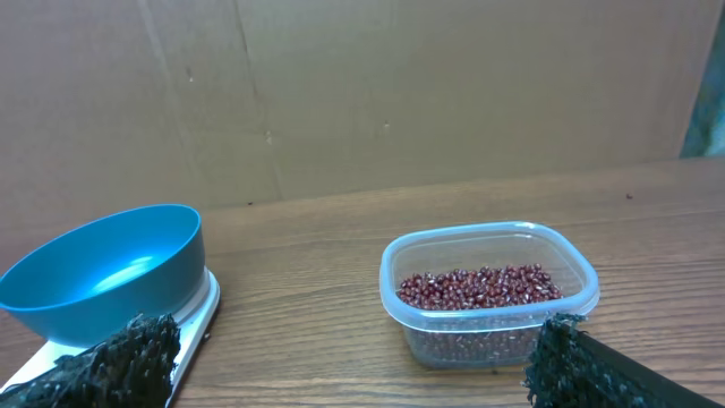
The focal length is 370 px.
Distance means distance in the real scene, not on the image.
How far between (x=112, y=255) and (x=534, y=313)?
42.4 centimetres

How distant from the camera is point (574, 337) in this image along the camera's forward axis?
8.1 centimetres

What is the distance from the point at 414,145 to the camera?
0.60 metres

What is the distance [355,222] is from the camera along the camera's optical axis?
0.54 metres

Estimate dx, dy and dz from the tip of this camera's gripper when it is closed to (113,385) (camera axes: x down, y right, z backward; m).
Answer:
(0.001, -0.048, 0.024)

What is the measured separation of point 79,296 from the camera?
14.73 inches

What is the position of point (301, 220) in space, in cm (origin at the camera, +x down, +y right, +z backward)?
(2.9, -8.9, -57.2)

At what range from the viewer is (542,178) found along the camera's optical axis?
0.59m

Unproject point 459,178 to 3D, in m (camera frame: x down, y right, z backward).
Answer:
(-0.040, 0.169, -0.622)

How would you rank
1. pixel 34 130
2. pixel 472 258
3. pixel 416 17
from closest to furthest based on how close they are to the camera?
pixel 472 258, pixel 416 17, pixel 34 130

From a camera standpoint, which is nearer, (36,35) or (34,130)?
(36,35)

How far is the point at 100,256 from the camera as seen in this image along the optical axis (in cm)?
40.0

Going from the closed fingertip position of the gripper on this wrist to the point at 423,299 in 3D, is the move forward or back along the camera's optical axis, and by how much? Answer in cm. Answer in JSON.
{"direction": "forward", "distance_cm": 22.0}

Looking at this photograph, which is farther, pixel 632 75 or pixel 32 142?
pixel 32 142

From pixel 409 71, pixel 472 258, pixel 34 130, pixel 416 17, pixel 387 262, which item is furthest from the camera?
pixel 34 130

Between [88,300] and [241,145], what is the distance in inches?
14.87

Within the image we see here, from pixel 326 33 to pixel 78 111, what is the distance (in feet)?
1.40

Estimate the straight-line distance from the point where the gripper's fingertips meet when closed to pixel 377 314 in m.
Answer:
0.28

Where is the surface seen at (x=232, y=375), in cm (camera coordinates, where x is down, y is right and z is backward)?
(15.2, -11.1, -31.9)

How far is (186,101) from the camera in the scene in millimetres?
582

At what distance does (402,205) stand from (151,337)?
50.0 cm

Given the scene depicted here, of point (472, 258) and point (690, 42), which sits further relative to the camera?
point (690, 42)

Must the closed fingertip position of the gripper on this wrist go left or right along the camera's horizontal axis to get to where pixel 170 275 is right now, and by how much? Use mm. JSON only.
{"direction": "left", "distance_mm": 162}

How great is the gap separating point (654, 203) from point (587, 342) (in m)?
0.52

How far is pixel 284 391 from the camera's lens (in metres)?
0.30

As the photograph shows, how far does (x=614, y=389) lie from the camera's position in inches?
2.65

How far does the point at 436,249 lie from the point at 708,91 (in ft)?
1.75
